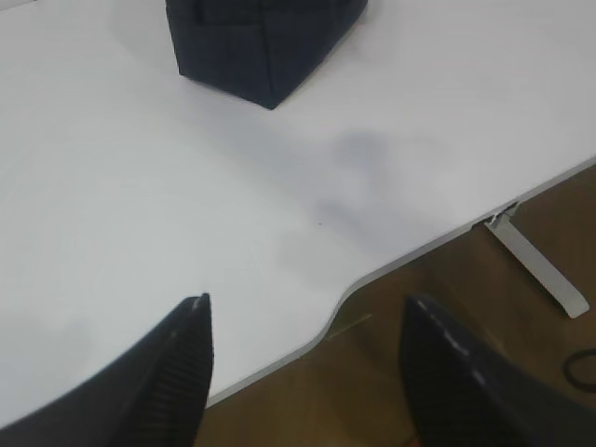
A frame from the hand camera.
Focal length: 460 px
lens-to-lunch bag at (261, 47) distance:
41.0 centimeters
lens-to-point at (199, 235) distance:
36.8 centimeters
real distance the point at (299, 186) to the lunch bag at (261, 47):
13.1 centimeters
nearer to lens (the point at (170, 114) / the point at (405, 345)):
the point at (405, 345)
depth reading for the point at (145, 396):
7.5 centimeters
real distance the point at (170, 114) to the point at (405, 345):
39.1 centimeters
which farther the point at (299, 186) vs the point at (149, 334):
the point at (299, 186)
